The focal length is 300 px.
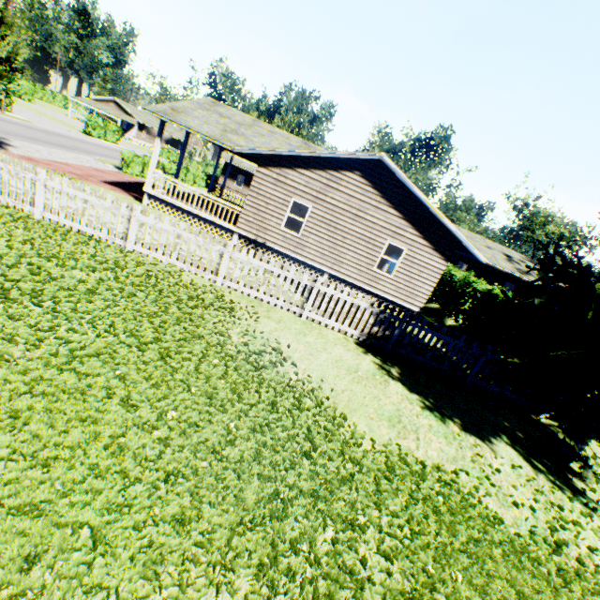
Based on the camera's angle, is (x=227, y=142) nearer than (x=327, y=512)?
No

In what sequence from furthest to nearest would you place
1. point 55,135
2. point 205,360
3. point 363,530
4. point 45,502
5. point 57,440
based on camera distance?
1. point 55,135
2. point 205,360
3. point 363,530
4. point 57,440
5. point 45,502

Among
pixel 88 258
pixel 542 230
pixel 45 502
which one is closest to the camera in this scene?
pixel 45 502

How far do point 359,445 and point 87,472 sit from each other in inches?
129

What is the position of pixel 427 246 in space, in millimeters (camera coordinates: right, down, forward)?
(6070, -2576, 14336)

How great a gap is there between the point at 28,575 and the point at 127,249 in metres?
7.11

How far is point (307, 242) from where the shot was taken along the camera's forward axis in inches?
588

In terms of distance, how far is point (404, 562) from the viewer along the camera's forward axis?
3047 mm

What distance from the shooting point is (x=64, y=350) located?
379 centimetres

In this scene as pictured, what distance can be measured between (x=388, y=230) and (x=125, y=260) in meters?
11.3

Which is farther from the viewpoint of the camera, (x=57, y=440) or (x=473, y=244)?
(x=473, y=244)

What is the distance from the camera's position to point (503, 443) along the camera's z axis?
6.29 metres

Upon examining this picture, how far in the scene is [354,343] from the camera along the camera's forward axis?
7.99 metres

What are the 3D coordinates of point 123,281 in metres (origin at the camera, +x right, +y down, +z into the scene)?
(-3.54, -0.37, 6.01)

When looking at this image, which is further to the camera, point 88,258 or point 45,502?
point 88,258

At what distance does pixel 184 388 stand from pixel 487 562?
13.5 ft

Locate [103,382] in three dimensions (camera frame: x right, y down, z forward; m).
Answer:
(-2.32, 0.98, 3.54)

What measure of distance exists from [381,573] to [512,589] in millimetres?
1628

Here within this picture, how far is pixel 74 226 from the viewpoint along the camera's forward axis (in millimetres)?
7699

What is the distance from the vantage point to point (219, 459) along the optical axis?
3293 mm

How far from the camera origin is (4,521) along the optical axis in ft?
7.00

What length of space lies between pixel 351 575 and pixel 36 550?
251 centimetres

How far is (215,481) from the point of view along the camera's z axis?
9.93 ft
